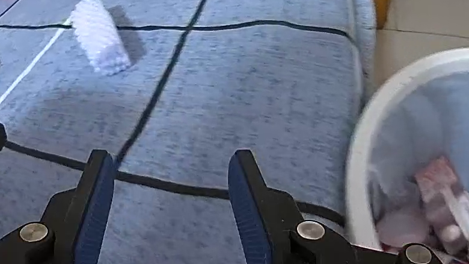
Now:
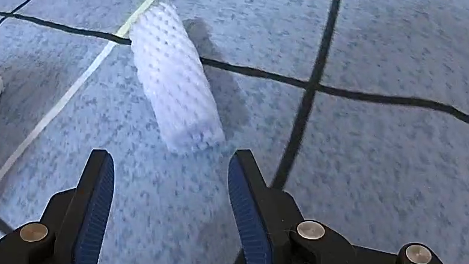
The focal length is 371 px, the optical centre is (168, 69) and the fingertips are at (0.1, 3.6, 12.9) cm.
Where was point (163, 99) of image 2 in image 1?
[93, 50]
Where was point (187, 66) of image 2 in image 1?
[107, 30]
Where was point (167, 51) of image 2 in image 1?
[95, 25]
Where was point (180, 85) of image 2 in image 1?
[102, 41]
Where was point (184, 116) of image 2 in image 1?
[106, 57]
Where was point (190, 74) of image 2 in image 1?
[109, 34]
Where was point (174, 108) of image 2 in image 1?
[100, 53]
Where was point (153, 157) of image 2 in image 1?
[88, 81]
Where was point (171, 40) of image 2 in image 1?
[98, 19]
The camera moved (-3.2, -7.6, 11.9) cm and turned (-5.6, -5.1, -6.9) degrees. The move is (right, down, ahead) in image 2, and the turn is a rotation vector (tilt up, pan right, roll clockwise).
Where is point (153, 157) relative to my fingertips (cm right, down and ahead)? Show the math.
Same point in image 1: (88, 81)
Lens distortion: small
Without the rotation = (88, 81) rotated by (5.6, 5.1, 6.9) degrees = (123, 37)
Shift in y = 37 − 157 = -120 px
Pixels from centre = 37 − 69 = -32 px
Depth = (focal length × move down − pixels from centre × move ahead) ÷ shift = (371 × (-7.6) − (-32) × 11.9) ÷ (-120) = (-2819.6 − (-380.8)) ÷ (-120) = -2438.8 ÷ (-120) = 20.3 cm
Right of the camera = (x − centre x) × depth ÷ focal length = (153 − 168) × 20.3 ÷ 371 = -0.8 cm
Down from the camera = (y − centre y) × depth ÷ focal length = (157 − 69) × 20.3 ÷ 371 = 4.8 cm
From the fingertips = (right, down, depth) − fingertips = (-0.8, 4.8, 20.3) − (0.1, 3.6, 12.9) = (-0.9, 1.2, 7.4) cm
Is that point where the fingertips would close? no
